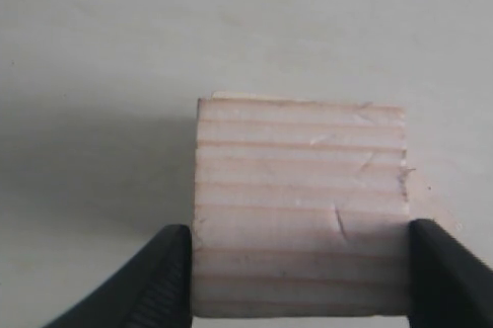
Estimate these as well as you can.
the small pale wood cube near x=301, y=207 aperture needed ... 2 inches
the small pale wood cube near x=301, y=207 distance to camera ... 4 inches
